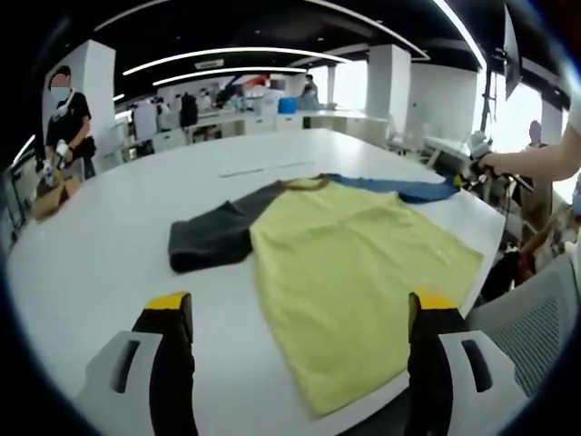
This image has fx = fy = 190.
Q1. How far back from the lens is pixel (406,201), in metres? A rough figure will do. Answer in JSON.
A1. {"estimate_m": 0.40}

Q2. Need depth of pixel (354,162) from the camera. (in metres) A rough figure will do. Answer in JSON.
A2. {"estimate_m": 0.62}

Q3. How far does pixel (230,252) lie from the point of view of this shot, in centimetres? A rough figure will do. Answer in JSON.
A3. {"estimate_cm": 26}

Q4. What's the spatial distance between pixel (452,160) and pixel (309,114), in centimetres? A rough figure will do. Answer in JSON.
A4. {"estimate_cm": 212}

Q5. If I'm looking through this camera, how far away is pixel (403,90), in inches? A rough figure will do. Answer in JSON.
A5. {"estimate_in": 122}

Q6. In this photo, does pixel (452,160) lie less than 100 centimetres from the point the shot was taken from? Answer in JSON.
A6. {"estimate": false}

